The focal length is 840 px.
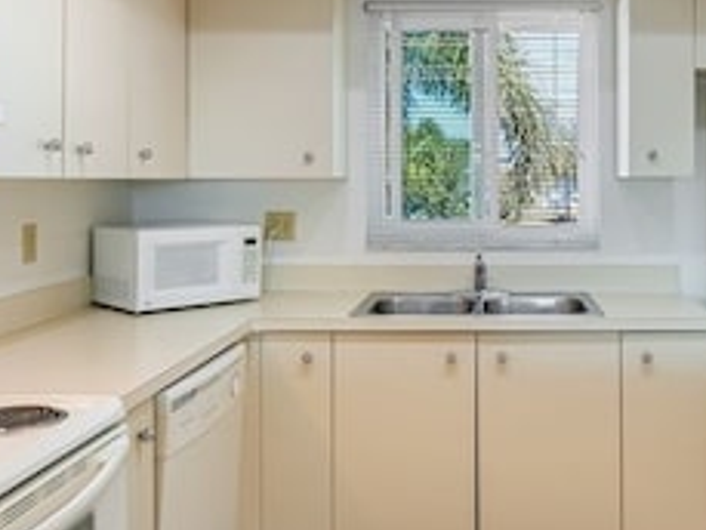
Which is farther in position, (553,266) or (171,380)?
(553,266)

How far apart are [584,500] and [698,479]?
351 millimetres

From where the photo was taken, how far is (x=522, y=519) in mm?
2569

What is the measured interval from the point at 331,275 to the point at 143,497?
1.35 meters

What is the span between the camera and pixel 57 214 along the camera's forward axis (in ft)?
9.27

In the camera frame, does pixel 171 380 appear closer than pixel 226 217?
Yes

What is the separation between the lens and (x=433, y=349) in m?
2.57

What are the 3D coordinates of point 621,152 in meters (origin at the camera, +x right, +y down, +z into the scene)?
(0.94, -0.39, 2.76)

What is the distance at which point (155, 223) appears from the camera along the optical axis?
332 centimetres

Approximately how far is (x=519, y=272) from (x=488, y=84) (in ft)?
2.38

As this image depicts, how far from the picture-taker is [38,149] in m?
2.07

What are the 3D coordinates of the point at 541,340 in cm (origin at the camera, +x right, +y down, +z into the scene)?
(58, 22, 251)

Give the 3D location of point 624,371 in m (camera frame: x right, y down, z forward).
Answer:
(0.83, 0.32, 2.47)

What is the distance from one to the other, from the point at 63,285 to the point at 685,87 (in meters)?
2.09

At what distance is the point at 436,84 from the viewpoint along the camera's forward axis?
315cm

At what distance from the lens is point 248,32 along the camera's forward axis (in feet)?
9.51

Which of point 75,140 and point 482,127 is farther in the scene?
point 482,127

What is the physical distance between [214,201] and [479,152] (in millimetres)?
1023

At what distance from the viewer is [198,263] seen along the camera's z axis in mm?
2896

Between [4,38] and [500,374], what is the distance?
1.57 metres

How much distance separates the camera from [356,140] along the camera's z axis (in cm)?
321
